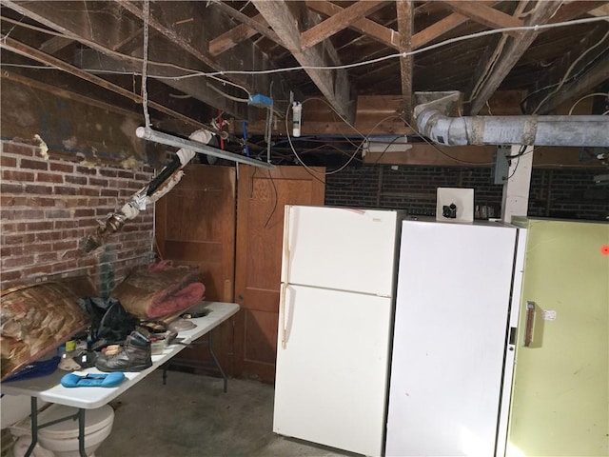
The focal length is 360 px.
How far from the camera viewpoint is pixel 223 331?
360 cm

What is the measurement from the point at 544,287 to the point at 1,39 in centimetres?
302

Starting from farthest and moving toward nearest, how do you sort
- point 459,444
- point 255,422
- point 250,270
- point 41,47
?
point 250,270 > point 255,422 > point 459,444 > point 41,47

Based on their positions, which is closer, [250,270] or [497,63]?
[497,63]

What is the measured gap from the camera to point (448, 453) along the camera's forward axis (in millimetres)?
2400

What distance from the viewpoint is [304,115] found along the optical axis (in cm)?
331

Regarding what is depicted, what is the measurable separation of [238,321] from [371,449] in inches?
65.4

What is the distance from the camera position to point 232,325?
3.58 meters

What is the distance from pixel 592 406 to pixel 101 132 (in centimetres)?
379

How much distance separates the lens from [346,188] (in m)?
6.34

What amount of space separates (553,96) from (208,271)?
10.5 feet

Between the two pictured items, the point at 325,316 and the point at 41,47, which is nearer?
the point at 41,47

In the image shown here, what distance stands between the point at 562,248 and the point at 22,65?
3.27 m

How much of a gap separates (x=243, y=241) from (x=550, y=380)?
2610 mm

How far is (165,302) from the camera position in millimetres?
2877

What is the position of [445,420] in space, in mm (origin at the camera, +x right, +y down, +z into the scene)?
(935, 1268, 2391)

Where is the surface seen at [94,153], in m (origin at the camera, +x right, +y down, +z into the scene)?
(-1.56, -0.55, 2.68)

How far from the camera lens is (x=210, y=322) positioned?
2.91 m

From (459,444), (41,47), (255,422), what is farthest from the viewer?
(255,422)

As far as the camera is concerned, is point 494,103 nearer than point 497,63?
No

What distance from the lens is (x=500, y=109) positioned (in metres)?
3.06

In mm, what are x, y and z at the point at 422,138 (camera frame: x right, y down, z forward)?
(1071, -819, 3293)

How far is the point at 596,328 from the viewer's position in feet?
7.10
